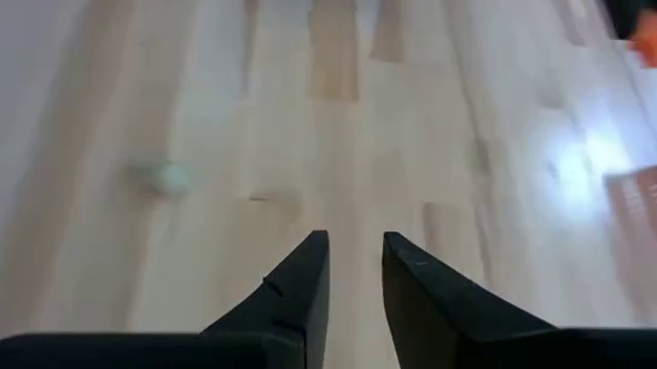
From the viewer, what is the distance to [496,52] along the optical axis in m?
0.38

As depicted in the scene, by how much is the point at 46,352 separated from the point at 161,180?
0.21 meters

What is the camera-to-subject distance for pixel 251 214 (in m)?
0.25

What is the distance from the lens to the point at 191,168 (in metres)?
0.25

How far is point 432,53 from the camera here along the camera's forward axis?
35.8cm

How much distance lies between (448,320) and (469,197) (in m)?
0.25

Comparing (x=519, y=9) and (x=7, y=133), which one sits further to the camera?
(x=519, y=9)

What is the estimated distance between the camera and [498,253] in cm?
28.3

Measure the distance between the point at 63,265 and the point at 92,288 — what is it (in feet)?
0.07

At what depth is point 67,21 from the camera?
0.899 ft

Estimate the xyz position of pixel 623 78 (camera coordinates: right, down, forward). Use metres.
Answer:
(0.314, -0.112, 0.419)

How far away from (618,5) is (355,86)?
0.18m

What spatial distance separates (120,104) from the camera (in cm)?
25.8

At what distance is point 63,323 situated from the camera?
0.20 metres

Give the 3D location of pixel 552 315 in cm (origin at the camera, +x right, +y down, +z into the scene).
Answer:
(15.5, 9.1, 27.3)

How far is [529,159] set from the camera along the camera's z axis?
1.087 feet

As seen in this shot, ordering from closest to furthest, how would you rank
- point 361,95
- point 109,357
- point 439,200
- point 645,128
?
point 109,357 → point 439,200 → point 361,95 → point 645,128

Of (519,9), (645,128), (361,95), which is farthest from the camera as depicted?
(519,9)

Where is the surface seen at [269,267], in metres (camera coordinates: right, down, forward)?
(-0.035, 0.050, 0.237)

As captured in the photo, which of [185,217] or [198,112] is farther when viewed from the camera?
[198,112]

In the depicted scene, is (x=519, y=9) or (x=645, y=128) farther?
(x=519, y=9)

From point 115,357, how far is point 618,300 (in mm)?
357

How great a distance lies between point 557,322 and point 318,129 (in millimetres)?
215
